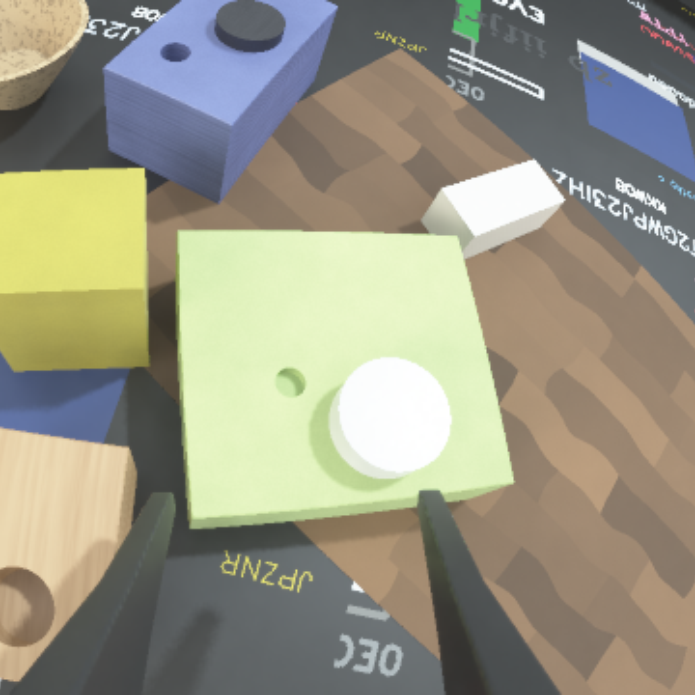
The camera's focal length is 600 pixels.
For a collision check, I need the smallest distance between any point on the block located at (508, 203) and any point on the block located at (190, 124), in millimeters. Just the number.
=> 84
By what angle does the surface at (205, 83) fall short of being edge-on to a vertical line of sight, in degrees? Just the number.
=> 90
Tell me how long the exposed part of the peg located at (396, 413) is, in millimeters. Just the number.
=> 13
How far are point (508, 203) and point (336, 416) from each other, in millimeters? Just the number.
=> 146
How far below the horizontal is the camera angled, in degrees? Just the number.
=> 62
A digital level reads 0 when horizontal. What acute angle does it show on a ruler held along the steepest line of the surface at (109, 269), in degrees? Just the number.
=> 0
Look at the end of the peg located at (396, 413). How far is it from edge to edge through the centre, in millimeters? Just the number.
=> 38
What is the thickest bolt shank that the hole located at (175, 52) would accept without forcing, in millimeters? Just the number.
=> 13
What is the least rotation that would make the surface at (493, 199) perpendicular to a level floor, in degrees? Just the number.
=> 90
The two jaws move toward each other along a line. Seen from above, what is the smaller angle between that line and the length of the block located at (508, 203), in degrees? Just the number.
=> 29
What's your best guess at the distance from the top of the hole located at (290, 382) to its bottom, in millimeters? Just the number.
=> 5
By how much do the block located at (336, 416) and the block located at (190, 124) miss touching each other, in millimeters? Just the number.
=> 38
